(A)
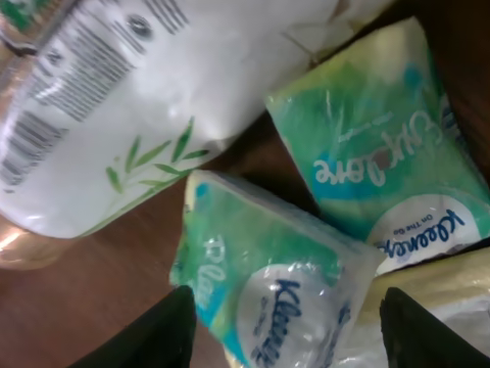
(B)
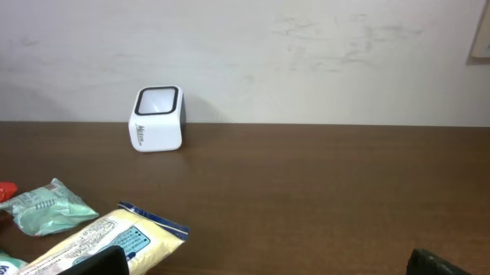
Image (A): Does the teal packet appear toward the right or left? right
